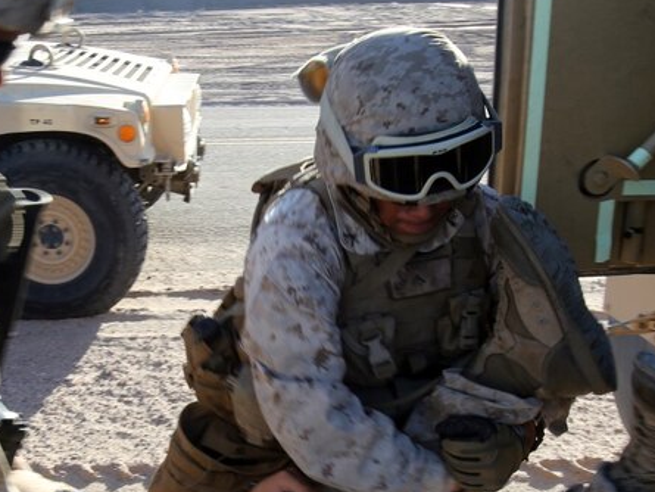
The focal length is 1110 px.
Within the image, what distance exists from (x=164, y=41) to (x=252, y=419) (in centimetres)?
1786

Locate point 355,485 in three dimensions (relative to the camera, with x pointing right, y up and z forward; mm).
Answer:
(54, -460, 2119)

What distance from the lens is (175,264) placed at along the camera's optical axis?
6758 mm

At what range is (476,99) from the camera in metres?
2.22

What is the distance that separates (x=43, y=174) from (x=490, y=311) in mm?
3985

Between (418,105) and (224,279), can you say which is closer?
(418,105)

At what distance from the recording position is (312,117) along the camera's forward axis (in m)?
12.1

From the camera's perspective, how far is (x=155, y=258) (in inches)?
272

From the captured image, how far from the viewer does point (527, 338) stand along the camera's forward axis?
90.9 inches

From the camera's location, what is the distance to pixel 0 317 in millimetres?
1818

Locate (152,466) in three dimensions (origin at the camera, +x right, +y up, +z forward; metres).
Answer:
(-0.65, -0.82, 4.06)

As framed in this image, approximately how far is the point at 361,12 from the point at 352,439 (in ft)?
73.2

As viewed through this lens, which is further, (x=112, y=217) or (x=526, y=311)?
(x=112, y=217)

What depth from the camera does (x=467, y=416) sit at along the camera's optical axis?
223cm

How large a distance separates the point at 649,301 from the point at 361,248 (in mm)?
1658

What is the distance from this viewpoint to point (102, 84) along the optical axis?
6.30 metres

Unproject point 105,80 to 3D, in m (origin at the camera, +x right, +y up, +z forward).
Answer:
(-1.28, 0.94, 6.40)

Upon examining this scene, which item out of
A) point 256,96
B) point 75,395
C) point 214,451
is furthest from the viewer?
point 256,96

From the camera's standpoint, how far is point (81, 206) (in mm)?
5794

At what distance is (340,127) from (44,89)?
4.22 metres

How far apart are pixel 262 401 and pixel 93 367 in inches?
118

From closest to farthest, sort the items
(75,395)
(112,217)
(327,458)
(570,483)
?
(327,458)
(570,483)
(75,395)
(112,217)

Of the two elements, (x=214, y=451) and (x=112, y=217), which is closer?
(x=214, y=451)
